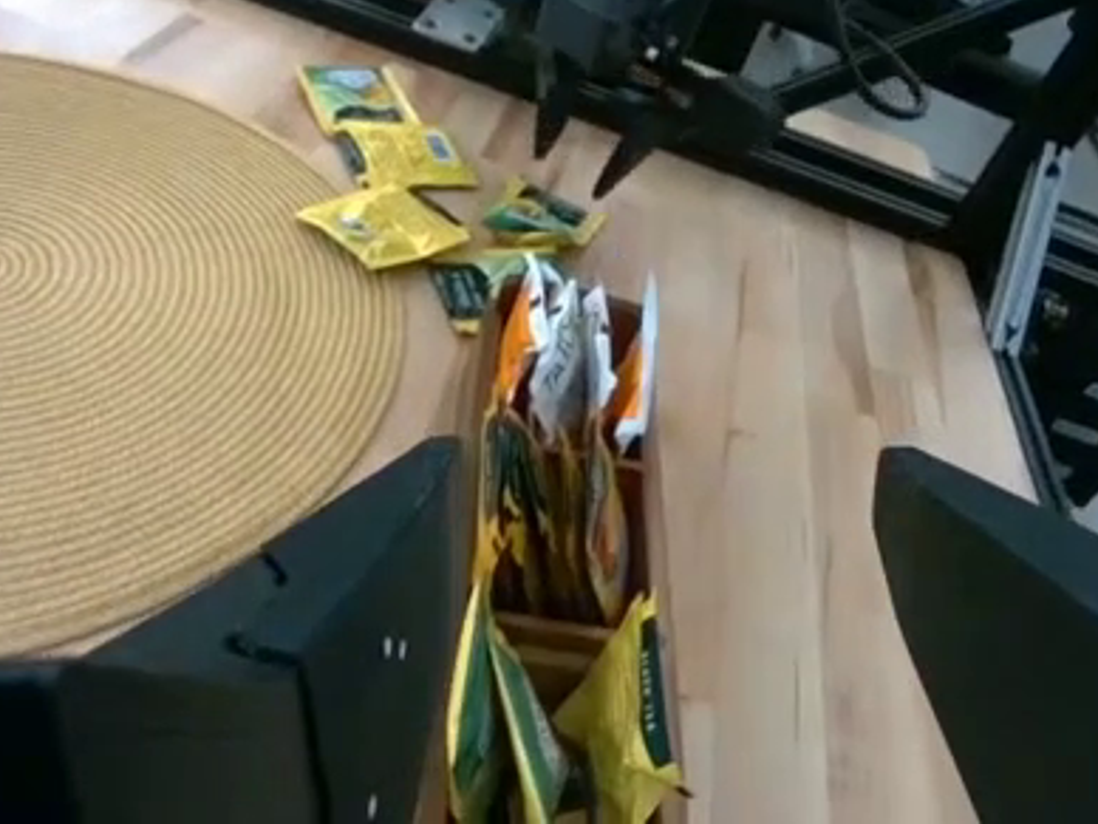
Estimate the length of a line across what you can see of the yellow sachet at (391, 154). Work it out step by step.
Physical size ~ 7.2 cm
Endpoints: (343, 154), (462, 154)
Size in the image = 462 - 343 = 119 px
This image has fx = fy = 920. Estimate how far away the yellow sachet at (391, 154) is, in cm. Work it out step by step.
Depth = focal length * physical size / size in the image = 920 * 7.2 / 119 = 55.7 cm
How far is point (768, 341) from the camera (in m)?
0.54
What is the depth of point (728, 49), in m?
0.97
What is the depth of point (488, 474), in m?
0.30
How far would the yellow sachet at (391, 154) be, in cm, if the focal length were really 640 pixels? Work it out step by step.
Depth = focal length * physical size / size in the image = 640 * 7.2 / 119 = 38.7 cm
